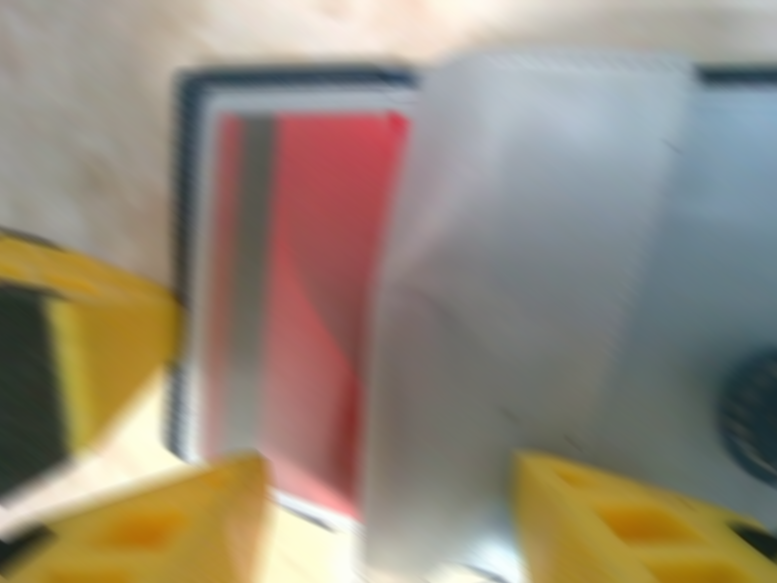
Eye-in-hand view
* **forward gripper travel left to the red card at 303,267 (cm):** 3.3
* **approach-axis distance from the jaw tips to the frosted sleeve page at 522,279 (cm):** 1.1
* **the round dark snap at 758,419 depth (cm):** 7.7
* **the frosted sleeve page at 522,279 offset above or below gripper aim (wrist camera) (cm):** up: 3.7
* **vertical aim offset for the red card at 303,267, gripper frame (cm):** up: 3.1
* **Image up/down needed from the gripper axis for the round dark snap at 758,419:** up
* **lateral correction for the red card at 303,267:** left
